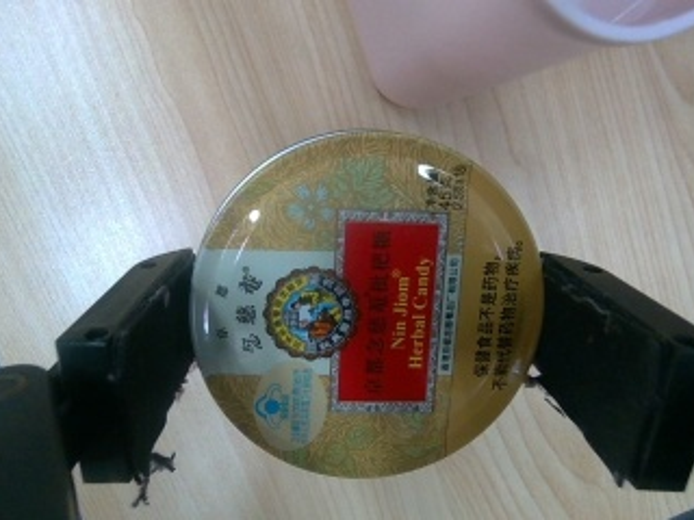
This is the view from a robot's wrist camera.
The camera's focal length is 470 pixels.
> Out of the spot at <482, 475> and the round herbal candy tin at <365, 302>, which is closer in? Use a full sentence.
Looking at the spot at <482, 475> and the round herbal candy tin at <365, 302>, the camera sits closer to the round herbal candy tin at <365, 302>.
> Which is nearer in depth, the spot at <159, 191> or the spot at <356, 252>? Use a full sentence.
Of the spot at <159, 191> and the spot at <356, 252>, the camera is closer to the spot at <356, 252>.
> From the camera, how far is the spot at <126, 412>? Use a full sentence.
In this image, the depth of the spot at <126, 412> is roughly 65 mm.
> Range to the spot at <90, 122>? Use a full sentence.
The spot at <90, 122> has a depth from the camera of 190 mm.
> Let me know the depth of the spot at <337, 167>. Use a full sentence.
The spot at <337, 167> has a depth from the camera of 78 mm.
> Give me the depth of the spot at <617, 447>. Use a full sentence.
The range from the camera to the spot at <617, 447> is 76 mm.
